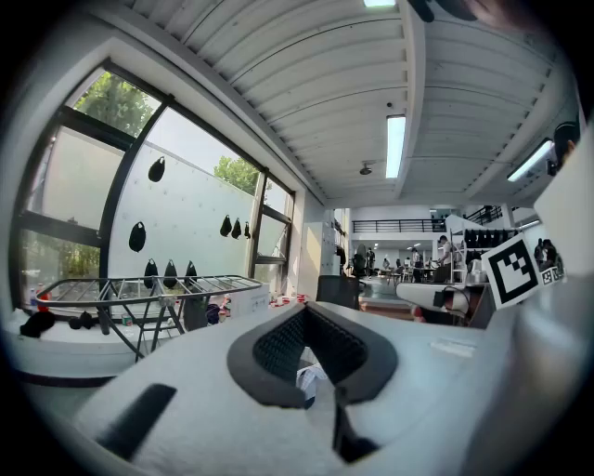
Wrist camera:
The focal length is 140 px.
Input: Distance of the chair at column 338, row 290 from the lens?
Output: Around 1.503 meters
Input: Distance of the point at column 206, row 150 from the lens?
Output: Around 1.355 meters
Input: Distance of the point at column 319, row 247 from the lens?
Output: Around 2.534 meters
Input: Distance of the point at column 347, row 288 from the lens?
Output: Around 1.485 meters
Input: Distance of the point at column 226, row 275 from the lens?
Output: Around 1.183 meters
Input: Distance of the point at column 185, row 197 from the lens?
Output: Around 1.195 meters
